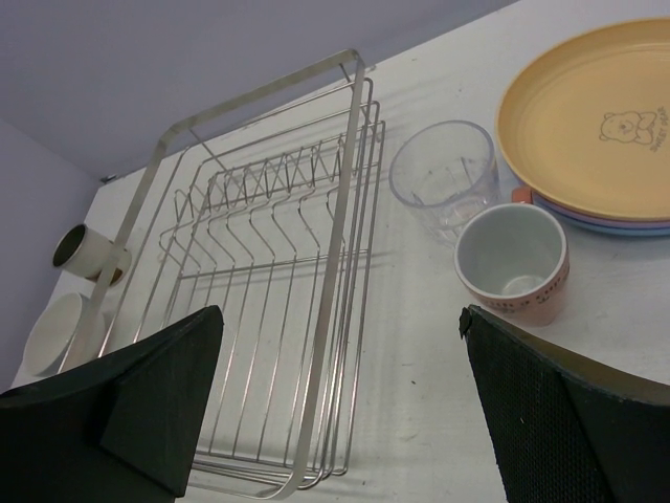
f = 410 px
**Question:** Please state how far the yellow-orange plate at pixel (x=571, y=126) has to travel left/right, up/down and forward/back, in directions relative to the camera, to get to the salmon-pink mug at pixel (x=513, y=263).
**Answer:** 63 millimetres to the left / 115 millimetres down / 32 millimetres back

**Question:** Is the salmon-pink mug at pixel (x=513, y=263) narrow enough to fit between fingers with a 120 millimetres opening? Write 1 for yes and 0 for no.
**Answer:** 1

